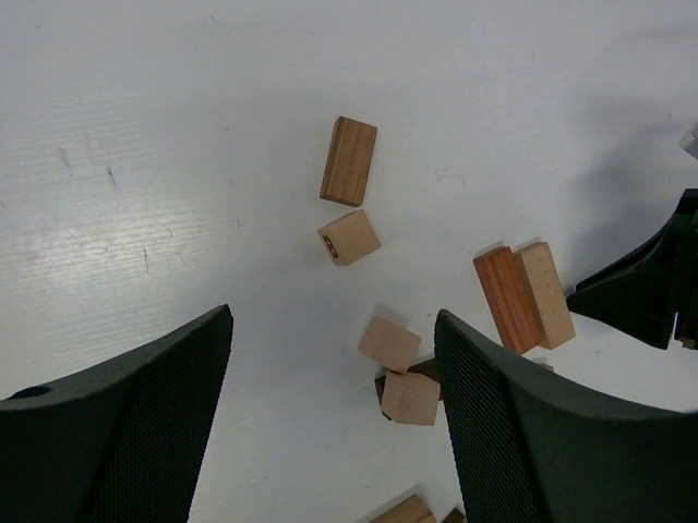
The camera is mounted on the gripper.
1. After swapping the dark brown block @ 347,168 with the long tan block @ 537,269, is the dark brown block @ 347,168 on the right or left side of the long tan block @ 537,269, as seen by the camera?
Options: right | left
right
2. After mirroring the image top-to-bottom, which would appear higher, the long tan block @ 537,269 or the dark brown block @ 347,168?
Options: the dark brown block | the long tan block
the long tan block
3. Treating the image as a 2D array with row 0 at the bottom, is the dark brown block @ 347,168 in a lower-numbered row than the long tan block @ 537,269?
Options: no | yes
no
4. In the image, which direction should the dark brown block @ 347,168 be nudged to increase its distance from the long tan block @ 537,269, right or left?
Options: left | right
left
